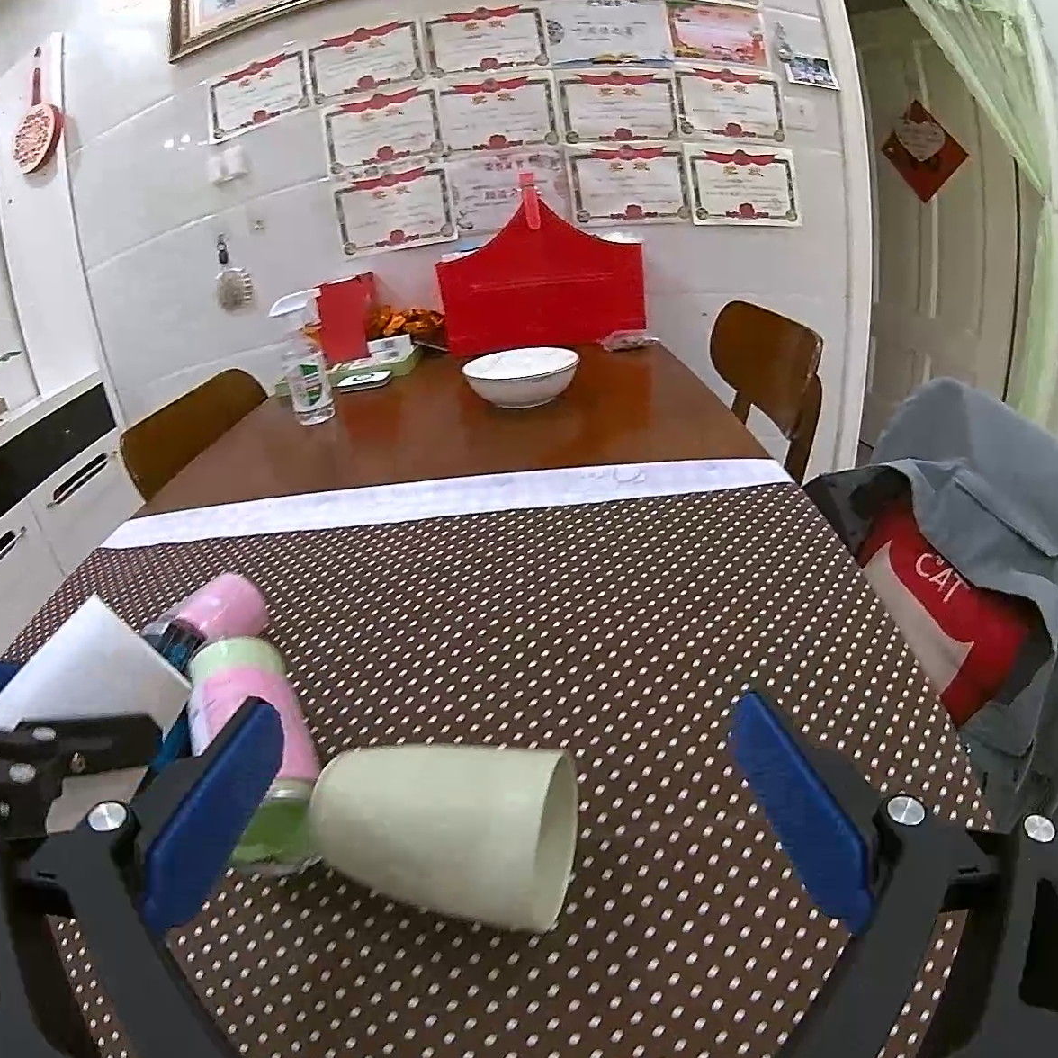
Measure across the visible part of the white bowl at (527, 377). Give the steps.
Real size: about 14.8 cm
Opposite edges: (470, 385), (574, 370)
Size in pixels = sqrt((574 - 470)^2 + (385 - 370)^2) = 105 px
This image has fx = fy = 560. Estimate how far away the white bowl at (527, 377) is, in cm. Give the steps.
Distance = focal length * real size / size in pixels = 560 * 14.8 / 105 = 78.9 cm
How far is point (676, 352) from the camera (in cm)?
127.4
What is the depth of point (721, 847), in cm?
22.7
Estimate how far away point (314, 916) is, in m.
0.217
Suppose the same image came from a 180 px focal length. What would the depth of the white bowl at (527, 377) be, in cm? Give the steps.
Distance = focal length * real size / size in pixels = 180 * 14.8 / 105 = 25.4 cm
